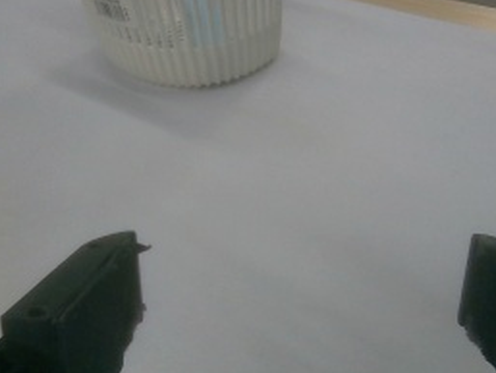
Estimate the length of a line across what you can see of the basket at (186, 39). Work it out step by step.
Actual size ≈ 12.8 cm
Opposite edges: (101, 40), (280, 40)
Apparent size = 280 − 101 = 179 px
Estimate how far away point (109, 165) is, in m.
0.25
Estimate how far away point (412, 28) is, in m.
0.35
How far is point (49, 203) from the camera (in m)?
0.23
